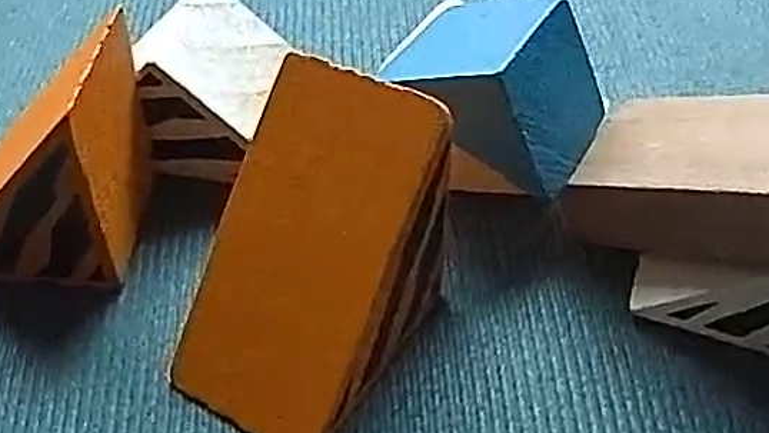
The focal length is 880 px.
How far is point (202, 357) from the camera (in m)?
0.14
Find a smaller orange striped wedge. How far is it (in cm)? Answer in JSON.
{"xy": [47, 182], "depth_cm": 13.4}
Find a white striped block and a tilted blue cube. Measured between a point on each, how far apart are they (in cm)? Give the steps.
White striped block: pixel (205, 96), depth ≈ 15.8 cm
Tilted blue cube: pixel (512, 96), depth ≈ 14.2 cm
Gap in the image plane ≈ 5.5 cm
Depth gap = 15.8 − 14.2 = 1.6 cm
Total distance = √(gap in the image plane² + depth gap²) = √(5.5² + 1.6²) = 5.7 cm
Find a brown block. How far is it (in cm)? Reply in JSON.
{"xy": [741, 175], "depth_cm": 13.0}
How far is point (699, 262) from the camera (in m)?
0.15
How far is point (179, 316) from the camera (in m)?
0.15
